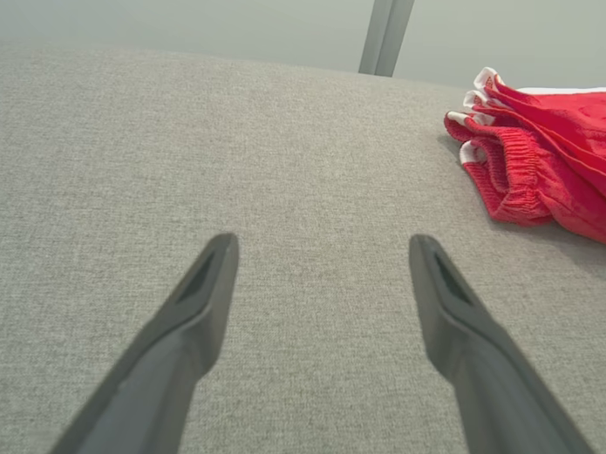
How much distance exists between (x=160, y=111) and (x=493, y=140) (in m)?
0.24

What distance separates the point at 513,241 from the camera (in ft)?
0.85

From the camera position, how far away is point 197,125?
29.7cm

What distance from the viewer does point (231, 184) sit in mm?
253

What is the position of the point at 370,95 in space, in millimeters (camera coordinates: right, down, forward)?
(62, -121, 391)

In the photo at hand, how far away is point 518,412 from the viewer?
2.64 inches

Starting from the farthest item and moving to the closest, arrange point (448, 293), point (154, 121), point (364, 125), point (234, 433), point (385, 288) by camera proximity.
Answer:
1. point (364, 125)
2. point (154, 121)
3. point (385, 288)
4. point (234, 433)
5. point (448, 293)

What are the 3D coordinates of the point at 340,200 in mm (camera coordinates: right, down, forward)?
(23, -16, 259)

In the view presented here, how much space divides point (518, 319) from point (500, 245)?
0.05 metres

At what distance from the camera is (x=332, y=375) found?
17.9 cm

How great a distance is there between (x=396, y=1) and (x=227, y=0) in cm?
28.0

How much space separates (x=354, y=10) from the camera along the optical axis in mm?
709

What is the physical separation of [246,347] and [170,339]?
0.11 meters

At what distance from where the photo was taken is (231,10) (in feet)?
2.21

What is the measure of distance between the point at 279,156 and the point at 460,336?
0.715 feet

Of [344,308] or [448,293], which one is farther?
[344,308]

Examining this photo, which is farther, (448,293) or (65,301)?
(65,301)

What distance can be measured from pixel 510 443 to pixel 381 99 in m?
0.36

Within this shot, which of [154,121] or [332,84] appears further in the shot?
[332,84]

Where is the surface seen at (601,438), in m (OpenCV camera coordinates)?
(0.131, 0.093, 0.180)

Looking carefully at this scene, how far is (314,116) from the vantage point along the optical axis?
337 millimetres

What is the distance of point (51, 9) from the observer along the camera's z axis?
2.031 ft

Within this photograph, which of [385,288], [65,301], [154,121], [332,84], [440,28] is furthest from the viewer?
[440,28]
